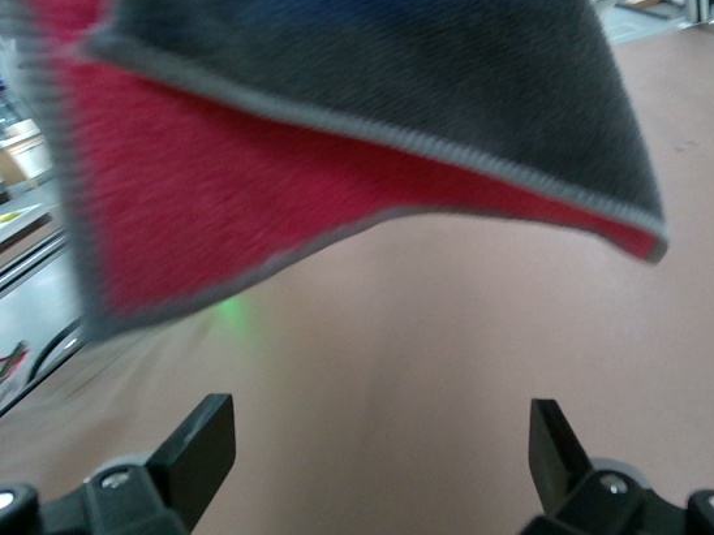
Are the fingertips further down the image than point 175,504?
No.
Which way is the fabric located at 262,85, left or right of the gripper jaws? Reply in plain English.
My answer: left.
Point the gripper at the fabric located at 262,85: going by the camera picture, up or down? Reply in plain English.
It has to go up to point at the fabric located at 262,85.
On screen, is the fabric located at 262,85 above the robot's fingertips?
Yes.
